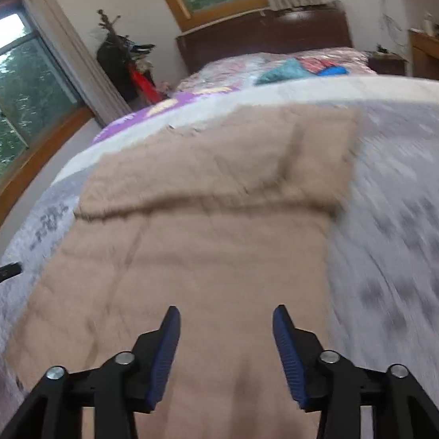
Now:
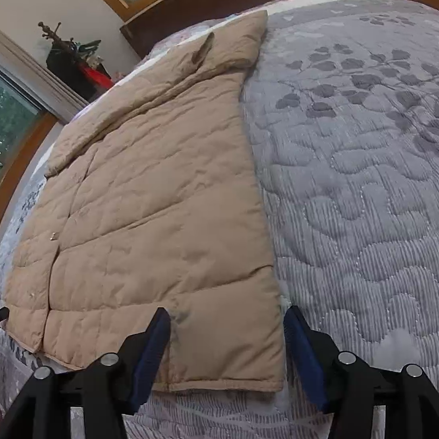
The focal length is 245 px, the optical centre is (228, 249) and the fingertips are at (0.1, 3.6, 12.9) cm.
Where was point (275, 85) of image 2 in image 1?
[361, 255]
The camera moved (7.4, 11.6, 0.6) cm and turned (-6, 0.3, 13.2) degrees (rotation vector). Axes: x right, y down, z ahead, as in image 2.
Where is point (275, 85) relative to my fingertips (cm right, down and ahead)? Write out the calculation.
Match in image 1: (361, 255)
Lens distortion: too large to triangulate
Estimated depth ≈ 19.5 cm
Right of the camera ≈ 4.6 cm
Down from the camera ≈ -15.8 cm
Offset = (right, down, depth) - fingertips = (4.6, -15.8, 19.5) - (0.1, 3.6, 12.9) = (4.5, -19.4, 6.6) cm
If I closed now, would that point be between the fingertips? no
